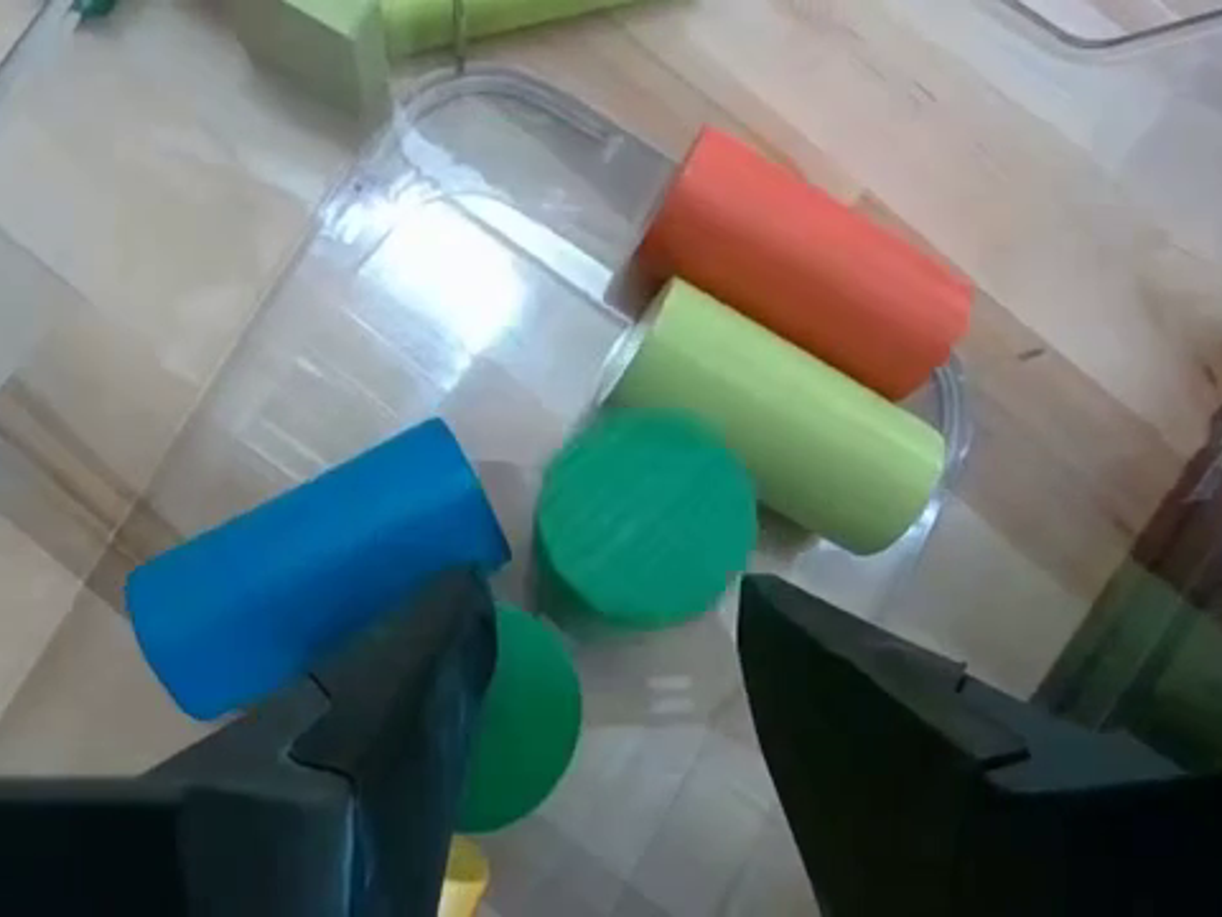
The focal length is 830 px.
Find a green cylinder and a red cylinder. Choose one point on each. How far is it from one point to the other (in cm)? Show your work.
Green cylinder: pixel (841, 454), depth ≈ 14.8 cm
Red cylinder: pixel (752, 233), depth ≈ 15.1 cm
Difference across the image ≈ 4.3 cm
Depth difference = 15.1 - 14.8 = 0.3 cm
Straight-line distance = √(difference across the image² + depth difference²) = √(4.3² + 0.3²) = 4.3 cm
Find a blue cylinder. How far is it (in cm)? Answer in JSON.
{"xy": [263, 589], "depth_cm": 13.0}
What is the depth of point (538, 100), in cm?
17.3
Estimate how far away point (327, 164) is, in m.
0.170
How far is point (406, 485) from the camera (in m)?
0.134
